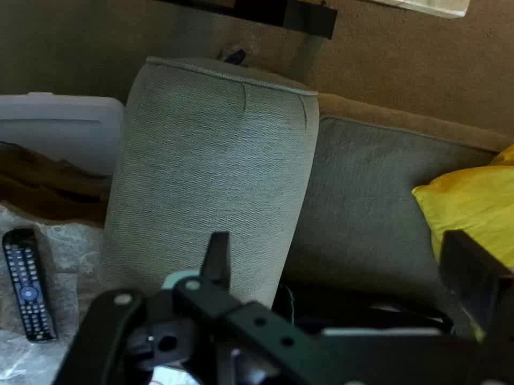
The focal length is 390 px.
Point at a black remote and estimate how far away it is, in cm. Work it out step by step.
Pixel: (19, 245)
Opposite edges: (13, 289), (43, 282)
Size in pixels = √((43 − 13)² + (289 − 282)²) = 31 px
Real size ≈ 4.9 cm
Depth = focal length × real size ÷ size in pixels = 390 × 4.9 ÷ 31 = 61.6 cm
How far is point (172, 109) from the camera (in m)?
0.47
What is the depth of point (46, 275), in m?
0.67
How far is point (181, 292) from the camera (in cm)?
11.1
